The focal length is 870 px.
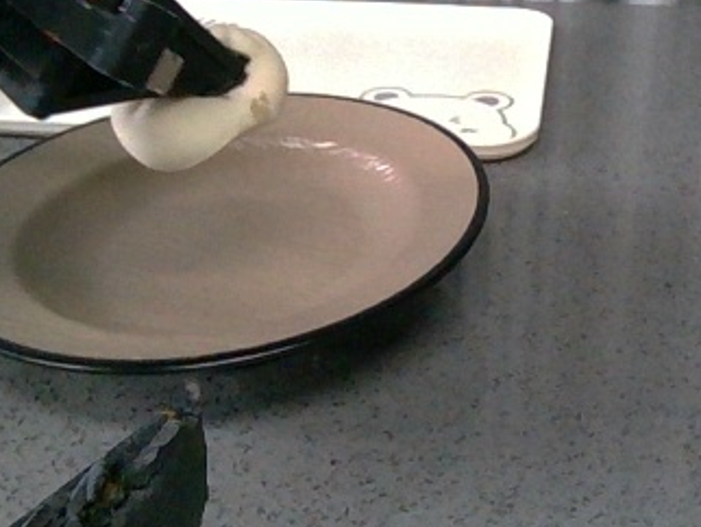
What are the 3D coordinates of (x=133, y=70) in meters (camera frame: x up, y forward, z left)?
(0.059, 0.275, 0.066)

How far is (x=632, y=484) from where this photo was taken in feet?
0.922

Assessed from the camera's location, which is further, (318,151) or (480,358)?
(318,151)

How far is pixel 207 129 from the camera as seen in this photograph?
338mm

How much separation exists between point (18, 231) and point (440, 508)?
213 mm

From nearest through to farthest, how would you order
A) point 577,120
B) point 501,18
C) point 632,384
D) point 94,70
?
1. point 94,70
2. point 632,384
3. point 577,120
4. point 501,18

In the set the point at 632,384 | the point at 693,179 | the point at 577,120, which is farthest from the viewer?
the point at 577,120

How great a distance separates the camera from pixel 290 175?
436mm

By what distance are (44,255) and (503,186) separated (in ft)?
0.765

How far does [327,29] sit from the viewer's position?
27.99 inches

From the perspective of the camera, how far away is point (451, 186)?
379mm

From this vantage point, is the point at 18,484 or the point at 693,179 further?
the point at 693,179

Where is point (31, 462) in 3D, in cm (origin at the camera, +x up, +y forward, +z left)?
(-6.9, 31.7, 10.9)

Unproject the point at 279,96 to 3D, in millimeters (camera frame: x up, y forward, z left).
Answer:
(67, 352, 28)

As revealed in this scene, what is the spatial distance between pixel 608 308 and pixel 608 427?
7.7cm

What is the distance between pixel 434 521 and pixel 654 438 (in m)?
0.086

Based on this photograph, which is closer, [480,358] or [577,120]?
[480,358]

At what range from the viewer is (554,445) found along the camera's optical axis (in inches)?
11.83

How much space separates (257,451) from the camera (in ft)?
1.020

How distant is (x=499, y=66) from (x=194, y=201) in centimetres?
29.0

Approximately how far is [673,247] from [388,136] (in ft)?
0.492

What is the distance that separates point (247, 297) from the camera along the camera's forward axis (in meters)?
0.362

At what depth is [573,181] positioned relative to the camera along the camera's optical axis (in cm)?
46.9
